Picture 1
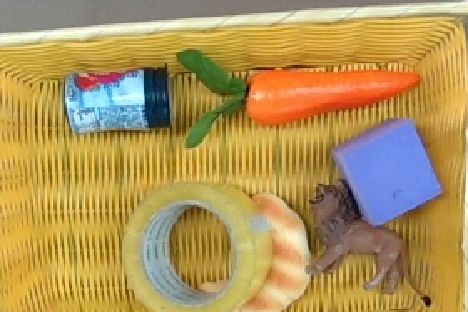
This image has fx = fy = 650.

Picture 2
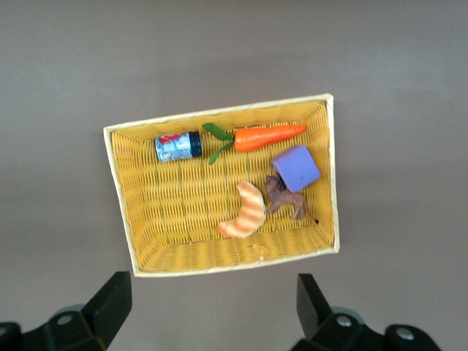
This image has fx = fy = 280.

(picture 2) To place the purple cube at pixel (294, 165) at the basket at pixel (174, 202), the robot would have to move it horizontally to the left in the image.
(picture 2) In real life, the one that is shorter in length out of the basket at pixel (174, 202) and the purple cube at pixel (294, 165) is the purple cube.
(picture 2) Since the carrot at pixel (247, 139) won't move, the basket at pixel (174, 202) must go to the right in the image to meet it.
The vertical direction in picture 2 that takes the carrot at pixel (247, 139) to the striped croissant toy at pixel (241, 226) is down.
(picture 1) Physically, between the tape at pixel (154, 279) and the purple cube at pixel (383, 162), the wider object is the tape.
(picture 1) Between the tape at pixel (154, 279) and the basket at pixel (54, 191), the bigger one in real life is the basket.
